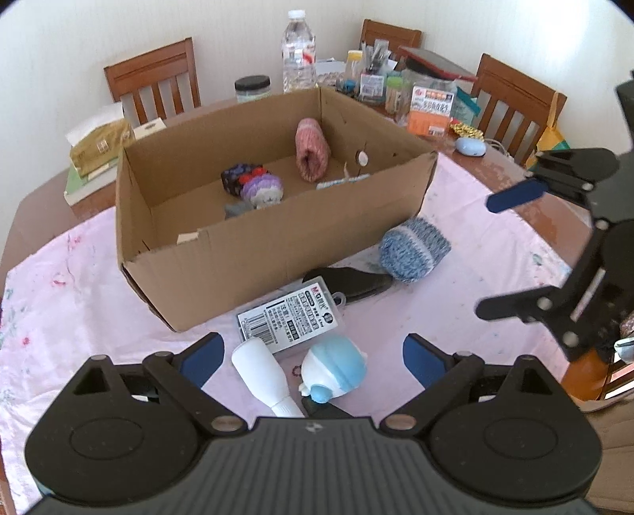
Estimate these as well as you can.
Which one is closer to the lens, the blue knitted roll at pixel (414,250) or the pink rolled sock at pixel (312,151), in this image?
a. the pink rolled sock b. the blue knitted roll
b
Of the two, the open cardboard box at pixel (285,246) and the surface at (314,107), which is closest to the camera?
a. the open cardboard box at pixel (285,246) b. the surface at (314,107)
a
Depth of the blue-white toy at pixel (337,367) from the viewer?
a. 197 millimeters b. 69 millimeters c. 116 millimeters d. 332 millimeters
a
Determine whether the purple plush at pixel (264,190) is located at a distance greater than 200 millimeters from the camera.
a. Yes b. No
a
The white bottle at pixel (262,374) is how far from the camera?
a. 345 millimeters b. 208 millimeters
b
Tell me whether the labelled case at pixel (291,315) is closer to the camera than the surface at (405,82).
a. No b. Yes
b
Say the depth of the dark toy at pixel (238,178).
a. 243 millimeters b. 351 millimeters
b
